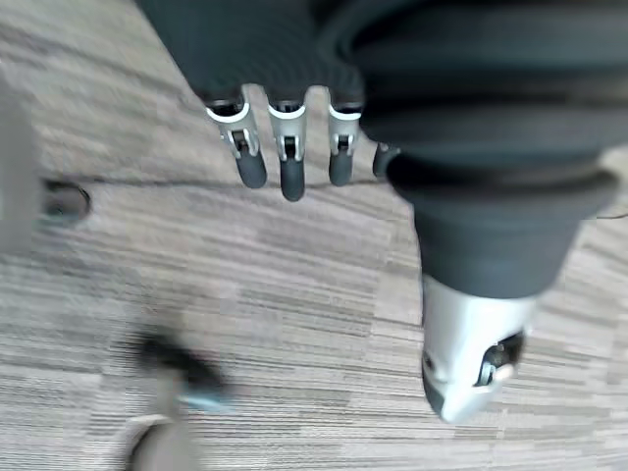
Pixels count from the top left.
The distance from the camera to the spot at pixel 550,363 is 90.4 centimeters.
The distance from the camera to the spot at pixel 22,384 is 43.6 centimeters.
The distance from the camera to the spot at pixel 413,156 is 7.1 centimeters.
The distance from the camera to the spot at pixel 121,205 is 46.8 centimeters.
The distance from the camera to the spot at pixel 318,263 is 60.1 centimeters.
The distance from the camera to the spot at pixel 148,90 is 47.0 centimeters.
